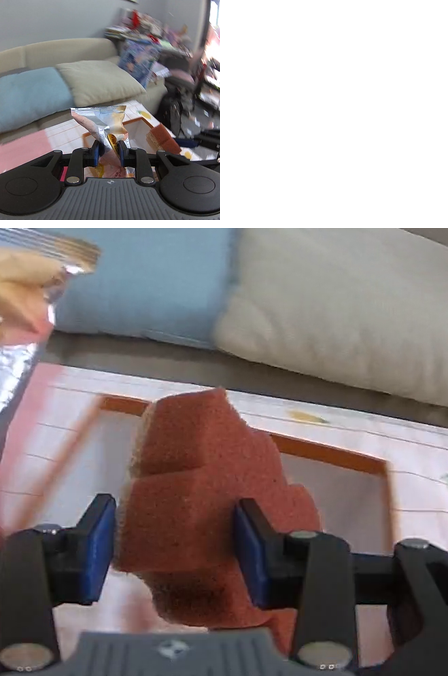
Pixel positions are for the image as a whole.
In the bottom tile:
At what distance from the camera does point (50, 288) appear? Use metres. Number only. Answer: 0.174
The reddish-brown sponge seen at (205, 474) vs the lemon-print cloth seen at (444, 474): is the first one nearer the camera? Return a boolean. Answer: True
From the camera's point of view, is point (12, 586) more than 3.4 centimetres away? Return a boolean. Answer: True
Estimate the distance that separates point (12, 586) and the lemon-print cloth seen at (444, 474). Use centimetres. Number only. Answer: 54.1
